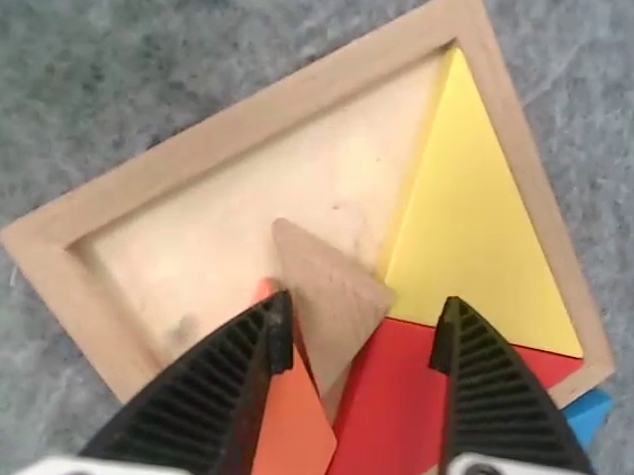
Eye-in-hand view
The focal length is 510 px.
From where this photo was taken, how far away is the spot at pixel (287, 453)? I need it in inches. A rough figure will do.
approximately 6 inches
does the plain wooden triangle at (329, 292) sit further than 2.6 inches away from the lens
yes
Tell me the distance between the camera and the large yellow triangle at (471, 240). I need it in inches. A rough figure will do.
approximately 6 inches
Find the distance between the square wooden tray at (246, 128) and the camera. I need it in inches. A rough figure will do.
approximately 5 inches
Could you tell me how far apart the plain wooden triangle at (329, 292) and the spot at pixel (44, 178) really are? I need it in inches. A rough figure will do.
approximately 3 inches
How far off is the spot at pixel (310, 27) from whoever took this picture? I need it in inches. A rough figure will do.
approximately 5 inches
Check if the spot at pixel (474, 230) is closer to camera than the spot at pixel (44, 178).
no
